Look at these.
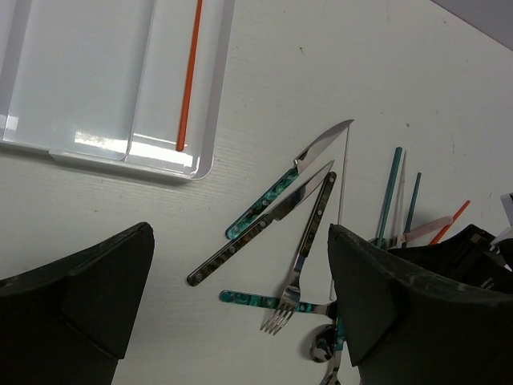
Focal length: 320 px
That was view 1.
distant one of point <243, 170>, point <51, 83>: point <243, 170>
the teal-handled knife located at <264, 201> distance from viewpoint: 362 millimeters
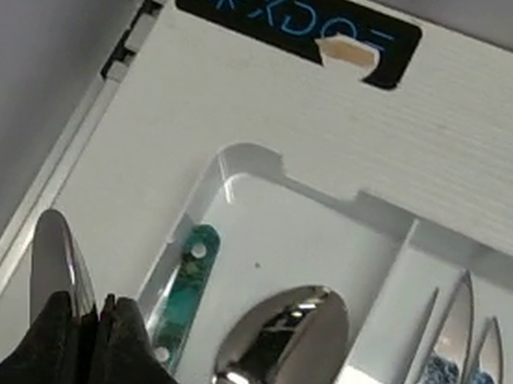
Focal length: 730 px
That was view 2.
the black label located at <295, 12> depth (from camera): 349 millimeters
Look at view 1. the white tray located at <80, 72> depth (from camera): 292 millimeters
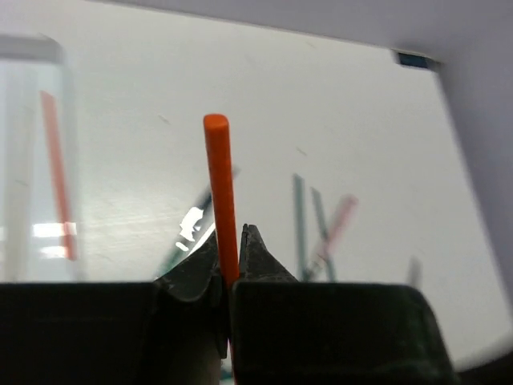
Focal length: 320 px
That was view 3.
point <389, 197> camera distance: 513 millimeters
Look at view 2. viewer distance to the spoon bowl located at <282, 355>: 279 millimeters
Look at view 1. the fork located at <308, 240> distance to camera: 382 millimeters
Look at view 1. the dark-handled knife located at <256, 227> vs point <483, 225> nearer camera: the dark-handled knife located at <256, 227>
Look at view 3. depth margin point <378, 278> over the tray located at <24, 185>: 139 millimeters
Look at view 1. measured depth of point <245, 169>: 360 millimeters
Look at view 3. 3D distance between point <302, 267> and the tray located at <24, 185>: 341 millimeters
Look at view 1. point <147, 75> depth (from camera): 317 millimeters
